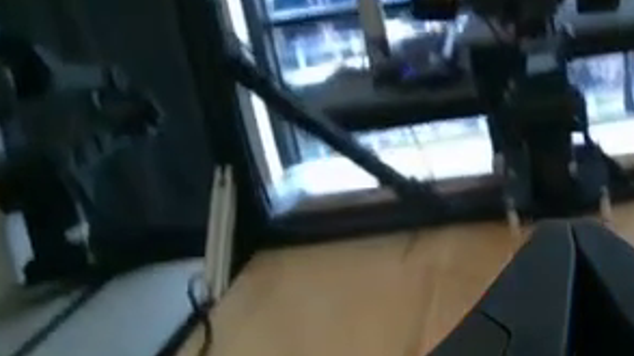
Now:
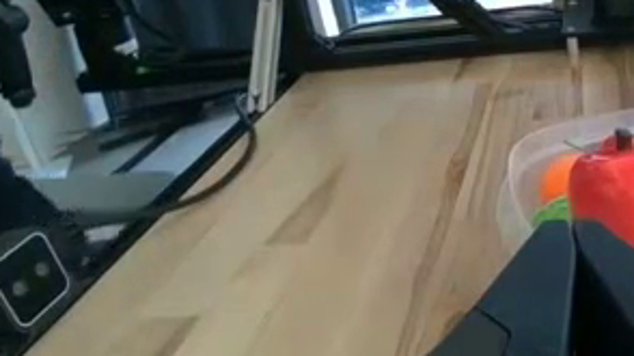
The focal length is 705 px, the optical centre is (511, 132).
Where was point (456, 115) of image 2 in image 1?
[408, 294]
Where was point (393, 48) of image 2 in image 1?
[342, 223]
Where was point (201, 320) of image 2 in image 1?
out of view
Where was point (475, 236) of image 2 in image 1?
out of view
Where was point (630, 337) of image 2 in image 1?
on the gripper
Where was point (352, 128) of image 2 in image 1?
[307, 314]
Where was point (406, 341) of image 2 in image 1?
out of view
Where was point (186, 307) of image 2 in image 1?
out of view
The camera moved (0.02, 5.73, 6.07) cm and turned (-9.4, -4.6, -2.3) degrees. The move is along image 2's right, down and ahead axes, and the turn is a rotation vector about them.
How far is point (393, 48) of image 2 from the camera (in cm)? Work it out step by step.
Same point in image 1: (342, 223)
Lens distortion: small
With the camera's turn undone = (342, 223) rotated by (9.4, 4.6, 2.3) degrees = (401, 101)
Parallax in y = 101 − 48 = 53 px
Pixels from centre = 101 − 132 = -31 px
Depth = (focal length × move down − pixels from centre × move ahead) / parallax = (705 × 5.73 − (-31) × 6.07) / 53 = (4039.65 − (-188.17)) / 53 = 4227.82 / 53 = 79.8 cm
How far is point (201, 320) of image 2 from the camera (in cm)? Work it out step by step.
Same point in image 1: out of view, so can't triangulate
Depth by eye ≈ 39.9 cm
